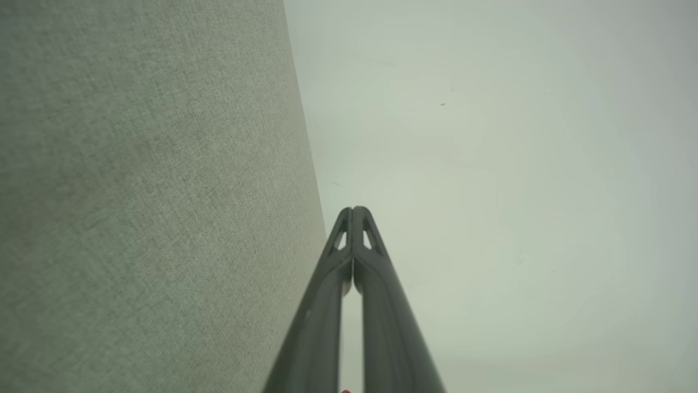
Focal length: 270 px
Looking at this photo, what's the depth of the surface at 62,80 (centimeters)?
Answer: 10.9 centimetres
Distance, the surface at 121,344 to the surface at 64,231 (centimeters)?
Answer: 6.8 centimetres
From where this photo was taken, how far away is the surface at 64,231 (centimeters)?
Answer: 11.2 centimetres
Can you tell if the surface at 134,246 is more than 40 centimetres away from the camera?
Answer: nope
